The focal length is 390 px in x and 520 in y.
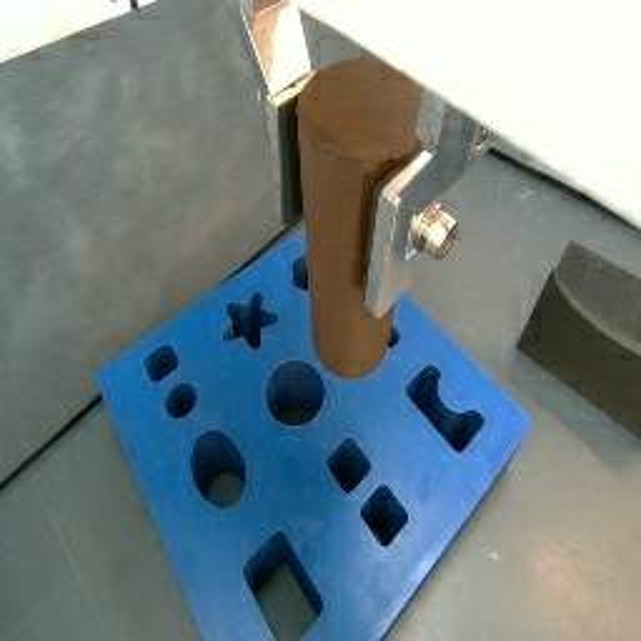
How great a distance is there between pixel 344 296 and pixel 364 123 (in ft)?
0.162

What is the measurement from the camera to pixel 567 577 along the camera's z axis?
26.9 centimetres

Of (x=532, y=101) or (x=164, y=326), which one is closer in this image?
(x=532, y=101)

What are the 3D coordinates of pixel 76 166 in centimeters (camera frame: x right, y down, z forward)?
(-20.2, -10.1, 33.2)

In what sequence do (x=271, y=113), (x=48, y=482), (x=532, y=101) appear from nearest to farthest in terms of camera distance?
(x=532, y=101) < (x=271, y=113) < (x=48, y=482)

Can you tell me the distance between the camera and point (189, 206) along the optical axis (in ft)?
1.263

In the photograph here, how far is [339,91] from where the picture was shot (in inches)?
5.33

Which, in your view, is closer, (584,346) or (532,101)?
(532,101)

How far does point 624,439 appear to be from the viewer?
32.3 cm

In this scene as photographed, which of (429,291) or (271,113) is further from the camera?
(429,291)

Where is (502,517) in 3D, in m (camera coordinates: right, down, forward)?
(0.141, 0.109, 0.290)

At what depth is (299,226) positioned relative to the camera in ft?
1.509

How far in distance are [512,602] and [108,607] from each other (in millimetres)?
270

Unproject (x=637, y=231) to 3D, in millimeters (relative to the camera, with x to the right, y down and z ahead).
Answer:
(382, -81, 457)

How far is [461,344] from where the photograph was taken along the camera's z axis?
37.2 centimetres

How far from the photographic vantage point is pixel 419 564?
0.226 meters

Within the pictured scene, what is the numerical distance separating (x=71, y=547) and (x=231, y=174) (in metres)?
0.286

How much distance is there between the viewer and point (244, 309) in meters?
0.331

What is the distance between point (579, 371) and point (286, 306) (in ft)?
0.840

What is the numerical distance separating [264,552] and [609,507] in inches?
10.24

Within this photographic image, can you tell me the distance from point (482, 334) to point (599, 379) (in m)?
0.097

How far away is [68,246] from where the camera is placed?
32.7cm

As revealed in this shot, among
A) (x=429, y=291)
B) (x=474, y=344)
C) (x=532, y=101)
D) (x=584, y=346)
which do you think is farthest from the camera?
(x=429, y=291)
